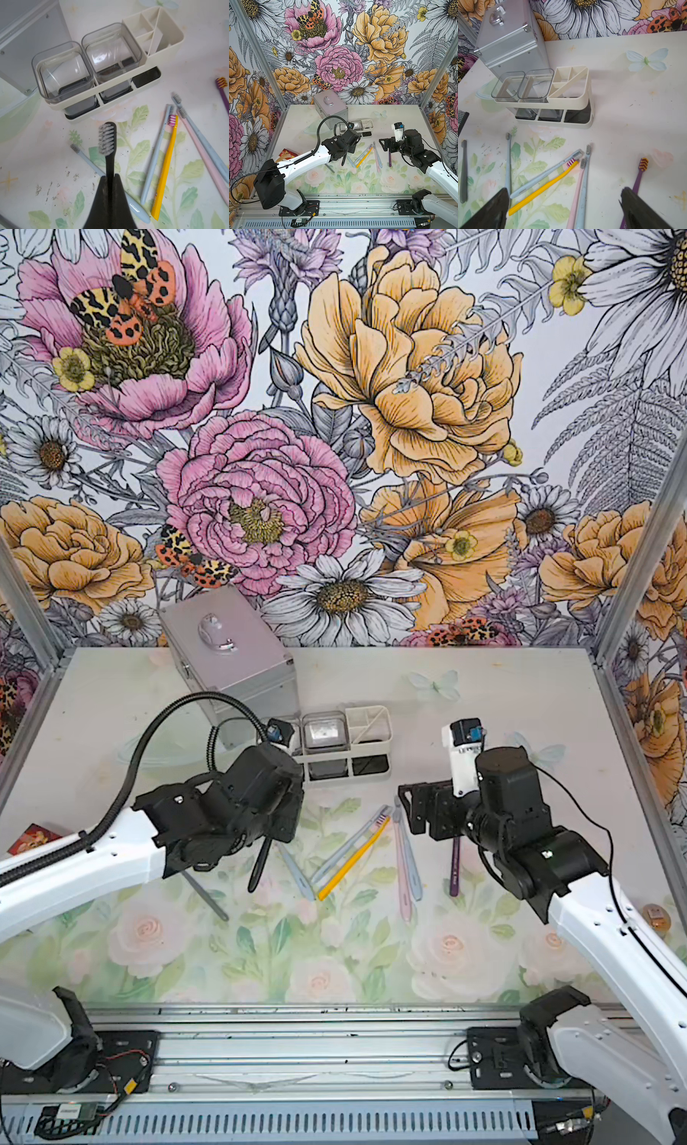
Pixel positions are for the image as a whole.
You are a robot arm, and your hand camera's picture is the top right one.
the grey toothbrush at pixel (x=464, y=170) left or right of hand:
left
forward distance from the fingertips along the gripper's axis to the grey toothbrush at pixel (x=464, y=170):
20.3 centimeters
